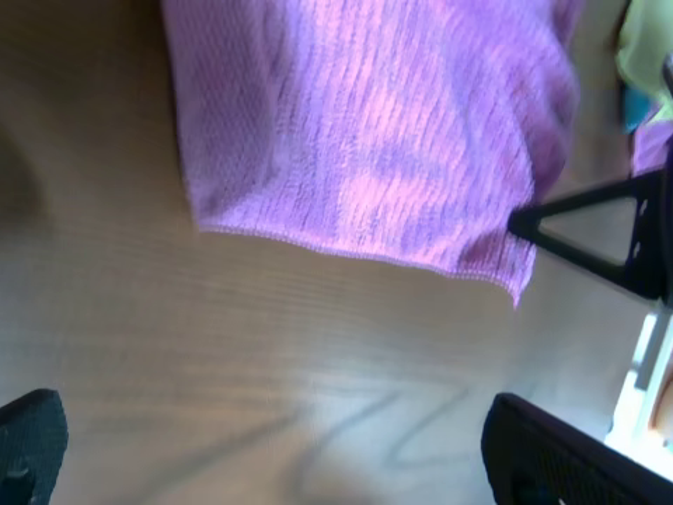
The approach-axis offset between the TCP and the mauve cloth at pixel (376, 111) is 15 centimetres.
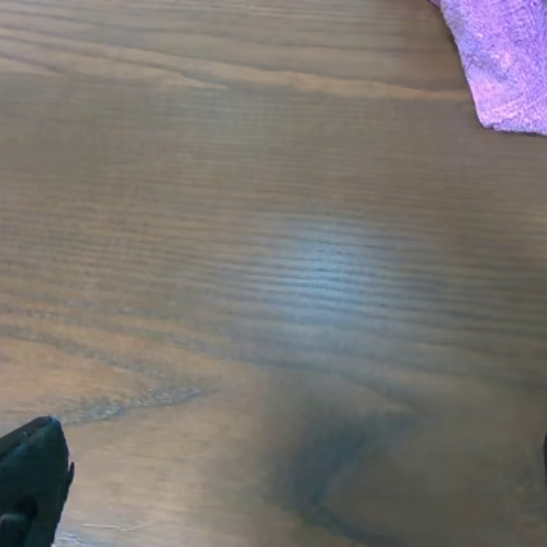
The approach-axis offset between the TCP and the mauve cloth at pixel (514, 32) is 22 centimetres.
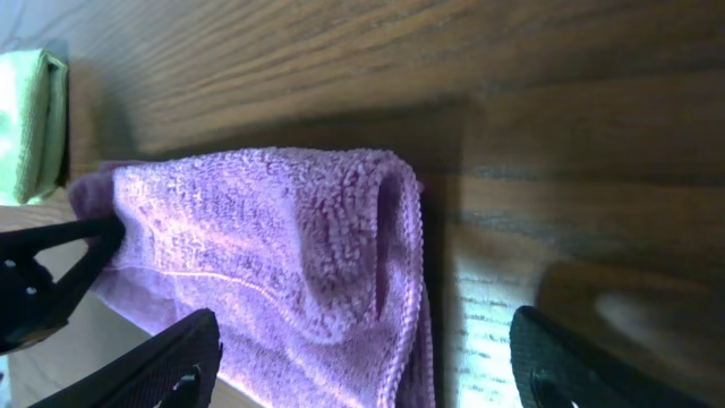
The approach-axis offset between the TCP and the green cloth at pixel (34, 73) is 27 centimetres.
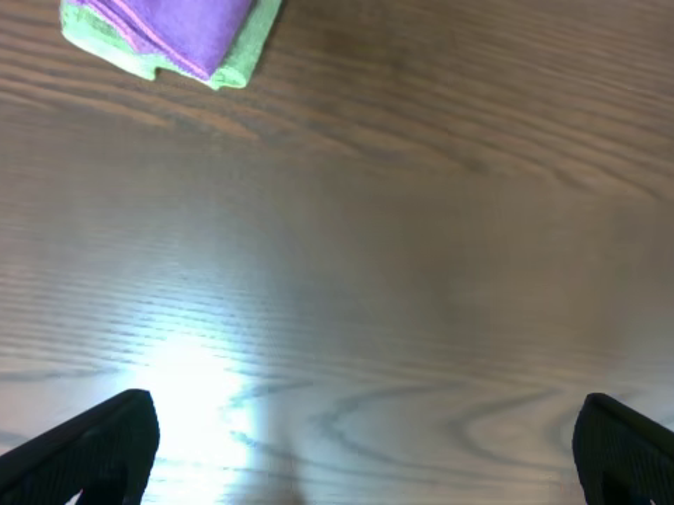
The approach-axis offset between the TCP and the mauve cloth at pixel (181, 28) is 22 centimetres.
